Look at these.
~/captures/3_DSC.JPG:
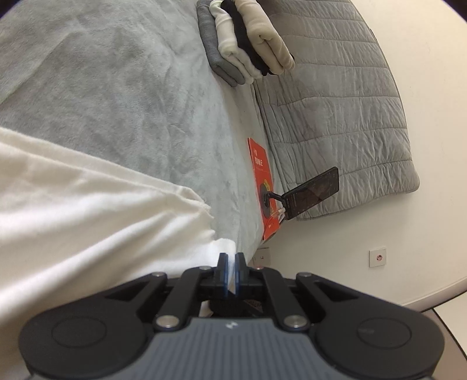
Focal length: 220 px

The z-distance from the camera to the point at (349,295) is 0.07 m.
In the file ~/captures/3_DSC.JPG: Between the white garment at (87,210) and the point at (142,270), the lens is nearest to the white garment at (87,210).
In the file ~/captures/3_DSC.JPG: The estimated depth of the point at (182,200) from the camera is 0.15 m.
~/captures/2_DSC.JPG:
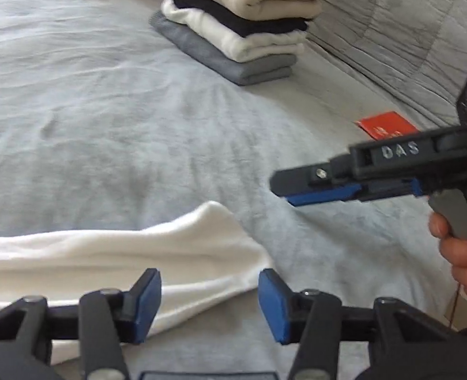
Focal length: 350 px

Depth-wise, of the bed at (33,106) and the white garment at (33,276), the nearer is the white garment.
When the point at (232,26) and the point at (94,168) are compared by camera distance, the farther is the point at (232,26).
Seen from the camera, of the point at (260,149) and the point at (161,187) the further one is the point at (260,149).
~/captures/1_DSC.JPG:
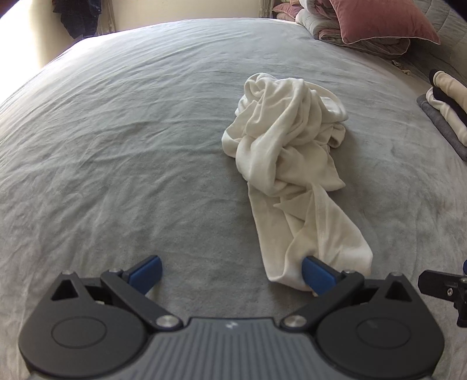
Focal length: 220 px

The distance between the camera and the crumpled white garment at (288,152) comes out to 0.16 m.
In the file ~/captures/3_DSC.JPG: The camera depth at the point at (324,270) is 0.90 m.
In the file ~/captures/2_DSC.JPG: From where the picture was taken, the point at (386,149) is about 0.19 m away.
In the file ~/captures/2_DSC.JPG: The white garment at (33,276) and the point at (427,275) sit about 0.32 m from each other.
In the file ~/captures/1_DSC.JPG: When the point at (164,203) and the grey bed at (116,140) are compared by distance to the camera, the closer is the point at (164,203).
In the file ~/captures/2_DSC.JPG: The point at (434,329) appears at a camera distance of 0.08 m.
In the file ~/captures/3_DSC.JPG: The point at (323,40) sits 0.64 m from the camera.
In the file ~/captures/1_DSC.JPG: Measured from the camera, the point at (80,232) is 0.16 m away.
